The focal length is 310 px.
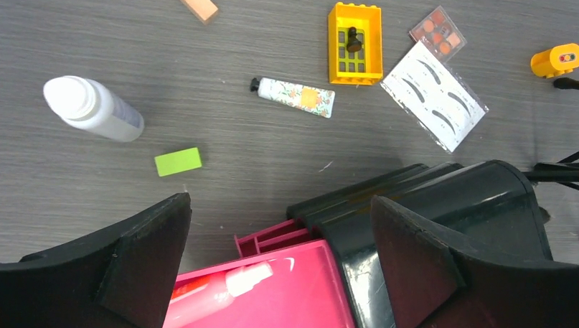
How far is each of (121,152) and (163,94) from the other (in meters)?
0.09

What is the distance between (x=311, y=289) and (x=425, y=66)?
14.02 inches

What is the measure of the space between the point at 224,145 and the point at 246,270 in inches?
7.09

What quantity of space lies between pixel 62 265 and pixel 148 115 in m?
0.35

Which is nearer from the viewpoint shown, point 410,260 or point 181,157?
point 410,260

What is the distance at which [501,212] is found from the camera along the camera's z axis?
0.26 metres

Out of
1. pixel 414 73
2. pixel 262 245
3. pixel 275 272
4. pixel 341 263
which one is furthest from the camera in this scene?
pixel 414 73

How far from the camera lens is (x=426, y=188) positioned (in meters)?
0.27

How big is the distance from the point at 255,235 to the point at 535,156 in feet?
1.53

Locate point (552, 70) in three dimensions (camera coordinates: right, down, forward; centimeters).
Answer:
(40.7, -14.5, 48.3)

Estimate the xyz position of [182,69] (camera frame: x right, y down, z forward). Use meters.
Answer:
(-0.136, -0.119, 0.391)

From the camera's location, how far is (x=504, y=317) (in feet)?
0.20

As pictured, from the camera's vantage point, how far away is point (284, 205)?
0.41 m

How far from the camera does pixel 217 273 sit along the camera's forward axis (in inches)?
10.78

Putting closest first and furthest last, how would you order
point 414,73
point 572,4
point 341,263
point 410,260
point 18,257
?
1. point 410,260
2. point 341,263
3. point 18,257
4. point 414,73
5. point 572,4

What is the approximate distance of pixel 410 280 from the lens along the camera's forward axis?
0.10m

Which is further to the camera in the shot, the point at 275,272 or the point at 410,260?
the point at 275,272

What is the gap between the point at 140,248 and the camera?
97mm

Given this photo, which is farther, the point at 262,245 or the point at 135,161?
the point at 135,161

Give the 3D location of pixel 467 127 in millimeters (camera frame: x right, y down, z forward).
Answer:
(269, -55, 470)

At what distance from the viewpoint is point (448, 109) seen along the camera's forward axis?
463 millimetres

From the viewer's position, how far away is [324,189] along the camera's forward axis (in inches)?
16.78

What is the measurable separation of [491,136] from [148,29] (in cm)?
51.7
